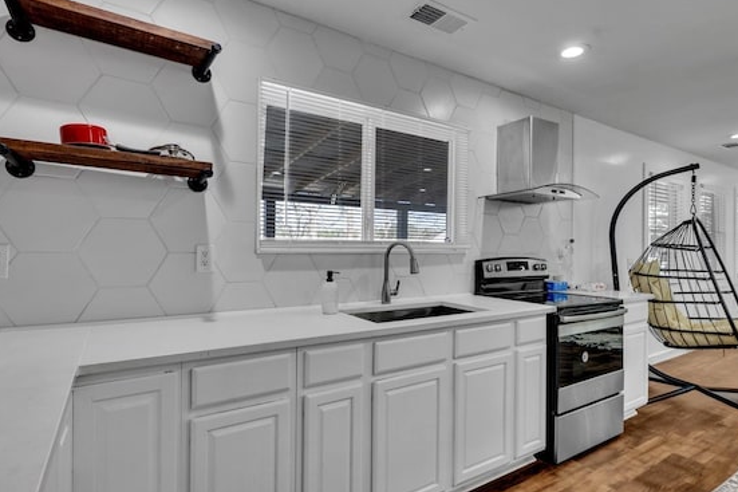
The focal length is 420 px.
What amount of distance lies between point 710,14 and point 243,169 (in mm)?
2530

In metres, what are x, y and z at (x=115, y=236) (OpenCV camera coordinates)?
(-1.07, -0.04, 1.77)

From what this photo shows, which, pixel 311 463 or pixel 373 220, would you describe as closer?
pixel 311 463

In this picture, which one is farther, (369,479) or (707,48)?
(707,48)

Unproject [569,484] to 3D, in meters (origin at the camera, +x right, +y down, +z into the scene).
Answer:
(1.08, 1.28, 2.24)

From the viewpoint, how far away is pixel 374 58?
2.53 metres

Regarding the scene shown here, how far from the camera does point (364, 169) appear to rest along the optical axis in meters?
2.50

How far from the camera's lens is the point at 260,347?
149cm

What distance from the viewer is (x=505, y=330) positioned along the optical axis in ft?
7.36

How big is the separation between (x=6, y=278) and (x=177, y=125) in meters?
0.89

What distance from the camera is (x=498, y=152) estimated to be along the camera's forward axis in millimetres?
3110

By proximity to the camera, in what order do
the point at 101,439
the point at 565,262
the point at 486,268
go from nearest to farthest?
the point at 101,439 → the point at 486,268 → the point at 565,262

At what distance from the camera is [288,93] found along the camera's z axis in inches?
87.6

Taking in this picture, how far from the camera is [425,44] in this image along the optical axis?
254 centimetres

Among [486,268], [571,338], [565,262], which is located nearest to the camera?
[571,338]

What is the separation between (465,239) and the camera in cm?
294

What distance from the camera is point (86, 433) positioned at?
122 cm

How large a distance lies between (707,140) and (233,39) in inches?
198

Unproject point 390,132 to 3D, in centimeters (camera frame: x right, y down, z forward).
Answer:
(14, -71, 261)

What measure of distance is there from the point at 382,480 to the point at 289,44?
2170 millimetres

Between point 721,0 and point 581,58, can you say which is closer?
point 721,0

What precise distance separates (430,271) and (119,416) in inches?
75.1

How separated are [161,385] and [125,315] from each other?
0.60 m
